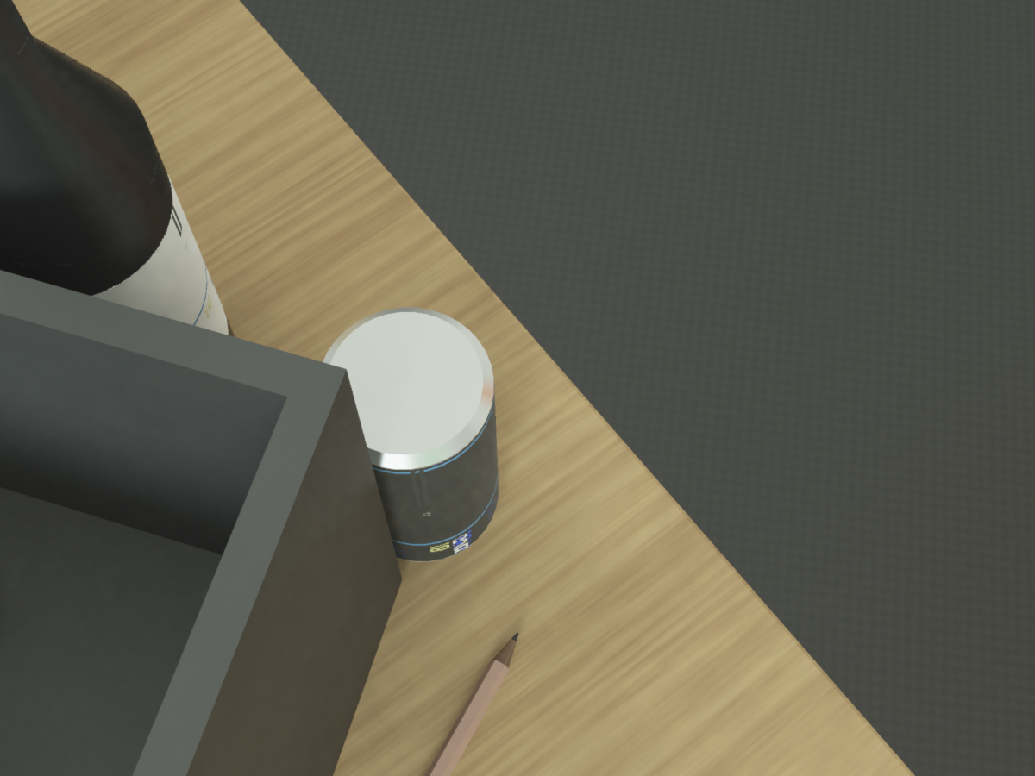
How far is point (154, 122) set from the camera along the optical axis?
2.384 feet

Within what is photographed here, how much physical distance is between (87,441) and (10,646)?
13.4 cm

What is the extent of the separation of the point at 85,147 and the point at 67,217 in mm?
24

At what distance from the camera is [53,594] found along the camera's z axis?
62.4 centimetres

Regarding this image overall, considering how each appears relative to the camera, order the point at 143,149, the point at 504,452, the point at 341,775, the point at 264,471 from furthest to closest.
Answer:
the point at 504,452 → the point at 341,775 → the point at 143,149 → the point at 264,471

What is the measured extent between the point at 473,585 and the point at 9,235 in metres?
0.25

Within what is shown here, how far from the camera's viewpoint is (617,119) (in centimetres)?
182.8

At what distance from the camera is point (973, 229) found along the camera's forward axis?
69.36 inches

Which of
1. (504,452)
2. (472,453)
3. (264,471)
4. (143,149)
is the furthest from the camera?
(504,452)

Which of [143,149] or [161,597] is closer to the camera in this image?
[143,149]

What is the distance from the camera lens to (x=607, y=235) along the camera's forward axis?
1760 mm

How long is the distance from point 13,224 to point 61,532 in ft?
0.66

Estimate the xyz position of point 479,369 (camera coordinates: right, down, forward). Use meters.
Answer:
(-0.014, -0.007, 0.536)

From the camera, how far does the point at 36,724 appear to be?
0.60 meters

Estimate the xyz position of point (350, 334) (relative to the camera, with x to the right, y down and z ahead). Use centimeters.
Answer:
(-6.3, -2.0, 54.2)

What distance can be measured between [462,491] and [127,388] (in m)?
0.15

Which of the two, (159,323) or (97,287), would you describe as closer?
(159,323)

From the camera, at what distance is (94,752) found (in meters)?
0.60

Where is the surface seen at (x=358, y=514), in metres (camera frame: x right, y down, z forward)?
(-0.055, 0.044, 0.502)

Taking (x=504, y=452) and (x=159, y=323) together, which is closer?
(x=159, y=323)

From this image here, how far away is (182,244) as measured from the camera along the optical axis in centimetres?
54.8

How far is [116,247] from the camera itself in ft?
1.65

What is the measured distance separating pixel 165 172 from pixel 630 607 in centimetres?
26.7
